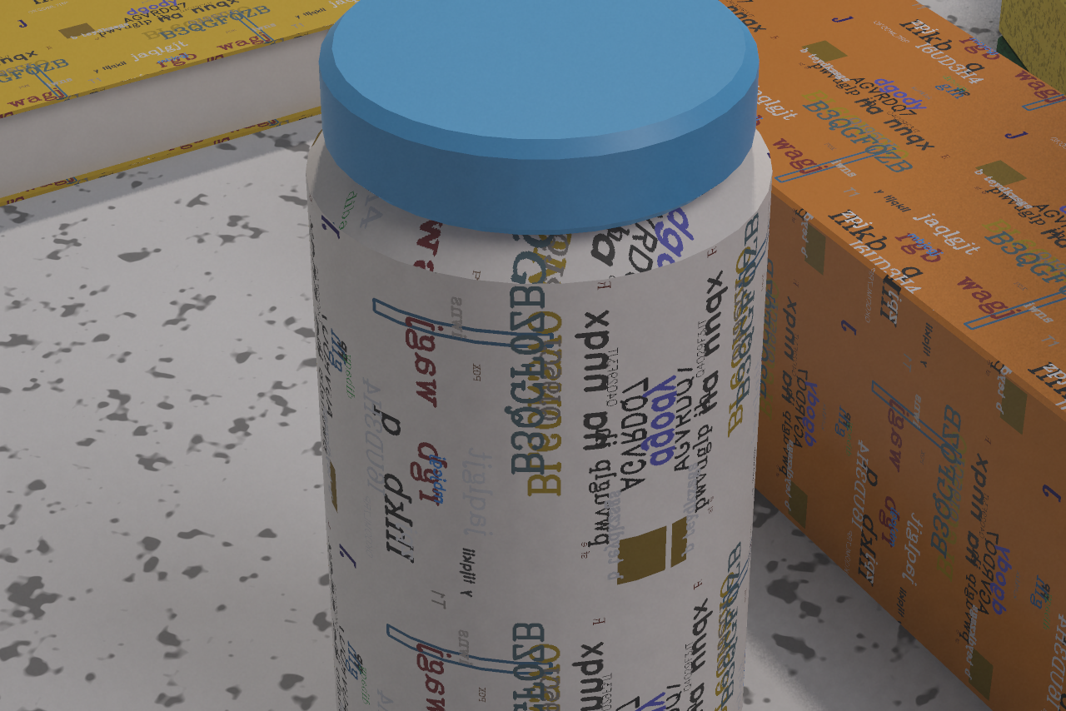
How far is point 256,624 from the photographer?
466mm

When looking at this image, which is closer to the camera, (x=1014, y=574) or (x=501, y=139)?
(x=501, y=139)

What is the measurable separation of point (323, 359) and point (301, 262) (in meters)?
0.185

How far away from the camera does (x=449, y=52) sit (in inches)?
14.53

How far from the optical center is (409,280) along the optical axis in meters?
0.360

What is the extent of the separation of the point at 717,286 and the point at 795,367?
0.108 meters

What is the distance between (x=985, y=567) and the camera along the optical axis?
434 millimetres

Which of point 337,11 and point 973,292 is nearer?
point 973,292

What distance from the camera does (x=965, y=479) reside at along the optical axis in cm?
43.2

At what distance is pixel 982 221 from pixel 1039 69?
0.596 ft

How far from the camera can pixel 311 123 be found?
24.63 inches

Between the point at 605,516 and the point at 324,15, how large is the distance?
274 millimetres

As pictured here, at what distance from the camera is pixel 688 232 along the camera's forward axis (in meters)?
0.361

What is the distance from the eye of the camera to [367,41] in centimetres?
37.2

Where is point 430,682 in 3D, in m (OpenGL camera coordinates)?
(-0.016, -0.051, -0.400)

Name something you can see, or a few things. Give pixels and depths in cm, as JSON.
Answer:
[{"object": "jar", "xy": [539, 351], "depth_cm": 36.1}]

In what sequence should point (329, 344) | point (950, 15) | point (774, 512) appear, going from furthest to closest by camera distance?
1. point (950, 15)
2. point (774, 512)
3. point (329, 344)

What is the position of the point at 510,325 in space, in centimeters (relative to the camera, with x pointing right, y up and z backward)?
(-0.3, 0.4, -35.8)
